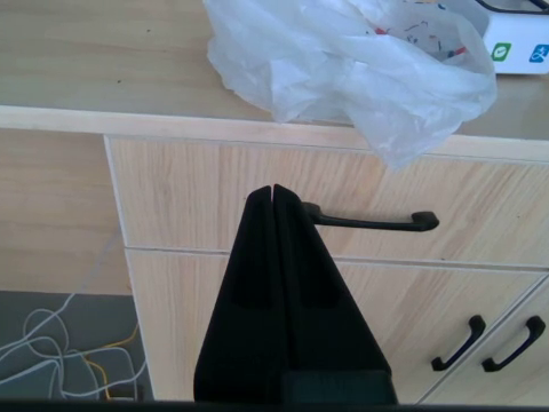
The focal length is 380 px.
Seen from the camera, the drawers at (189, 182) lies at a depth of 0.295 m.
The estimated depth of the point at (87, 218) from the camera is 0.933 m.
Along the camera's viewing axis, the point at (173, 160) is 0.281 m out.
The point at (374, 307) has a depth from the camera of 0.432 m.
